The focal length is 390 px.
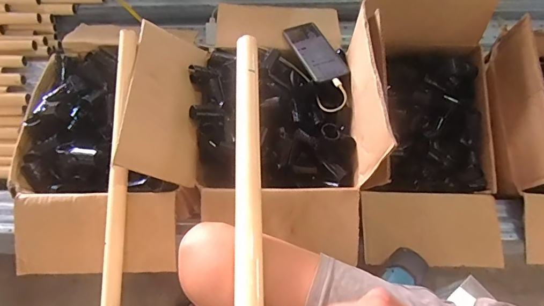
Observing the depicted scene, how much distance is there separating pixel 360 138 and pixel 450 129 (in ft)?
0.808

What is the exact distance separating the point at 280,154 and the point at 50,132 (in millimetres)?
427

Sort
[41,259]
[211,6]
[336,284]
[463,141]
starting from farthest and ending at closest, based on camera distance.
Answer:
[211,6] → [463,141] → [41,259] → [336,284]

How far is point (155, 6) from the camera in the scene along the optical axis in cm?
102.9

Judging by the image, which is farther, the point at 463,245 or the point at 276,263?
the point at 463,245

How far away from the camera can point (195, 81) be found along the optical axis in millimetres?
724

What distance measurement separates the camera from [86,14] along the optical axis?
1.016 m

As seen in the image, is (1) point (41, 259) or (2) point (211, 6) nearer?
(1) point (41, 259)

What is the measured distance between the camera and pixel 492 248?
2.360 feet

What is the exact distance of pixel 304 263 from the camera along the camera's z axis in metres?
0.411

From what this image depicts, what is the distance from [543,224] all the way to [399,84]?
0.386 metres

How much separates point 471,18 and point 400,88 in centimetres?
18.3

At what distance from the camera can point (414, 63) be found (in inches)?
32.40

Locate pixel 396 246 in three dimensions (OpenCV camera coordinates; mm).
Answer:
(226, 170, 707)

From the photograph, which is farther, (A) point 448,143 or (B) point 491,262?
(A) point 448,143

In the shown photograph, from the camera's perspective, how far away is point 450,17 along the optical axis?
0.753 m

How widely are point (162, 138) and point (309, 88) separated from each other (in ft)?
0.997

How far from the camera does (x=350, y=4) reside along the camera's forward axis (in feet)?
3.428

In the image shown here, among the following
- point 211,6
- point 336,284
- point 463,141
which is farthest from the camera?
point 211,6

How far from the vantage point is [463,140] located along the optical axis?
2.606 feet

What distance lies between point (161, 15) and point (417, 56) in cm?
66.9

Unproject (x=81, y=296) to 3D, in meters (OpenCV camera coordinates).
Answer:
(-0.419, 0.314, 0.858)

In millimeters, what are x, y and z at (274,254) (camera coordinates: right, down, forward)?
(3, 107, 409)
